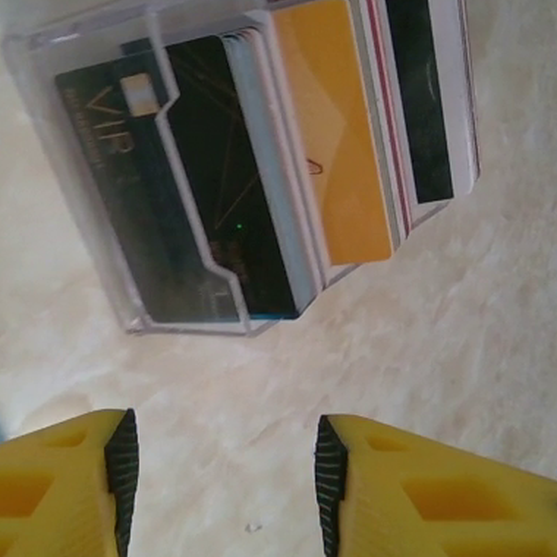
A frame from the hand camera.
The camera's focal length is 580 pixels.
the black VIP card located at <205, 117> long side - 0.082 meters.
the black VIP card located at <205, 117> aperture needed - 0.020 meters.
